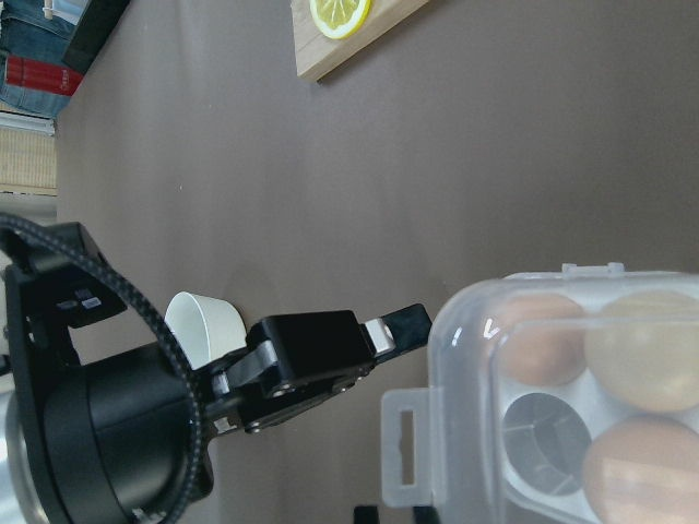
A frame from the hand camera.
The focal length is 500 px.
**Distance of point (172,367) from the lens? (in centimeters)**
Approximately 18.6cm.

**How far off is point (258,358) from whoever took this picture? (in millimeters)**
186mm.

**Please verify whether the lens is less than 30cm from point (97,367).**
Yes

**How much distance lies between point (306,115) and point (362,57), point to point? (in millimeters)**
Around 74mm.

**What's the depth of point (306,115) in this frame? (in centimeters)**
Close to 41.5cm.

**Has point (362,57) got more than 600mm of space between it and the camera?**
No

